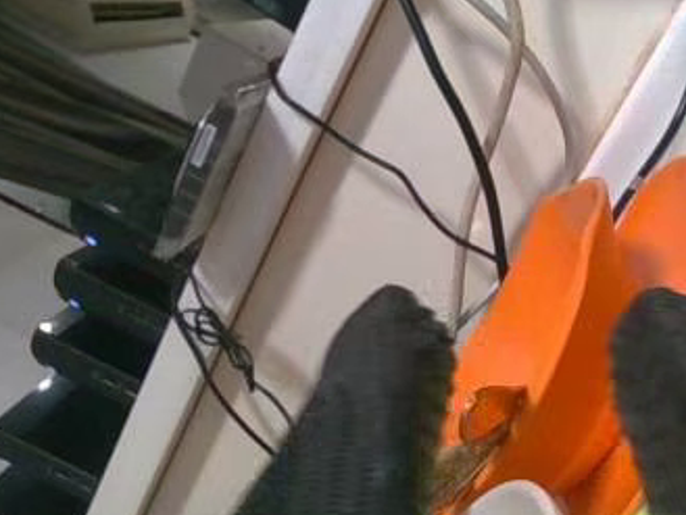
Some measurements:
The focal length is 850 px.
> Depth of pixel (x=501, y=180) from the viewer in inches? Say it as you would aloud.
twenty-two inches
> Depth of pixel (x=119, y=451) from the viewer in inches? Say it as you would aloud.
twenty-seven inches
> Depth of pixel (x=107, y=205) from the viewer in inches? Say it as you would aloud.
twenty-six inches
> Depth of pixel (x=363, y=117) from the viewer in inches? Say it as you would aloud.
twenty-three inches
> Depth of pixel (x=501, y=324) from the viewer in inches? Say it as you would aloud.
nineteen inches
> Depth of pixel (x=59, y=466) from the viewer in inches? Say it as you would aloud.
thirty inches
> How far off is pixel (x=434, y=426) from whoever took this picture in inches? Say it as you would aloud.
three inches
